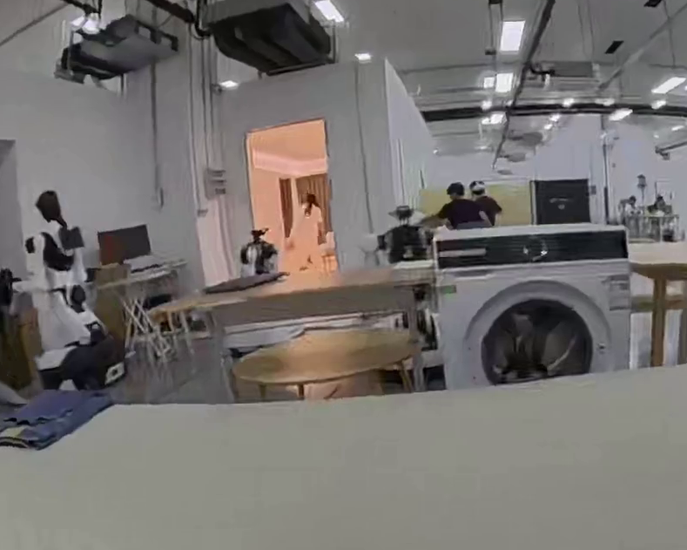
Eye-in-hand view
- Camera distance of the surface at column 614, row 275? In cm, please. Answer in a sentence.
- The camera is separated from the surface at column 614, row 275 by 129.2 cm.
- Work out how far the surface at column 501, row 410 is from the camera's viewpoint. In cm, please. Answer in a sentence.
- The depth of the surface at column 501, row 410 is 80.0 cm.
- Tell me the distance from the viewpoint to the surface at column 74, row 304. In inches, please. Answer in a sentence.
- The surface at column 74, row 304 sits 143.8 in from the camera.
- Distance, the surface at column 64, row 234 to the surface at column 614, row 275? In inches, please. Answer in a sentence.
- The distance separating the surface at column 64, row 234 and the surface at column 614, row 275 is roughly 149.0 in.
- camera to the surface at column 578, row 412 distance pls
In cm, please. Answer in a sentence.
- The estimated depth of the surface at column 578, row 412 from the camera is 72.3 cm.
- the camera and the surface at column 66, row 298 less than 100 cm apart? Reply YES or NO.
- NO
